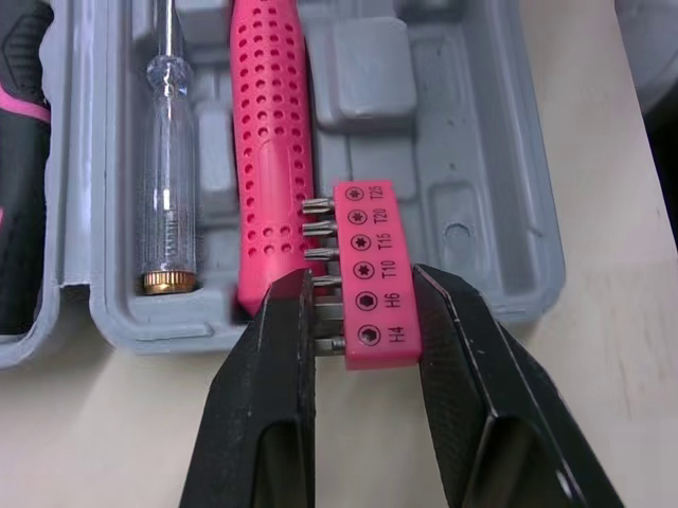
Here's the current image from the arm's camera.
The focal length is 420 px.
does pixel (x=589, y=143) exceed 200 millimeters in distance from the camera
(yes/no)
no

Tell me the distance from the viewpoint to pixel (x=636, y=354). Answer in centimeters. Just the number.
13.0

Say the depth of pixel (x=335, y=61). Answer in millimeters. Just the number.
114

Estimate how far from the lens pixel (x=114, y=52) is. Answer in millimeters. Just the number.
111

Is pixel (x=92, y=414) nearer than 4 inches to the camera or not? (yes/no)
no

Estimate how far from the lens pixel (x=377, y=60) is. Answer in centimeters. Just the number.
11.3

